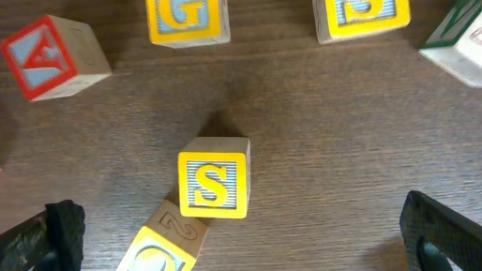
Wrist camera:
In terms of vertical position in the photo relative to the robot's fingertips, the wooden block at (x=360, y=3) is further up.
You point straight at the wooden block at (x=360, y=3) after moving 5.1 cm right and 5.7 cm up.
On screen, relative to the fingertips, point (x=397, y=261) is lower.
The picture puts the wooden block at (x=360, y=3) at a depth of 12.0 cm.
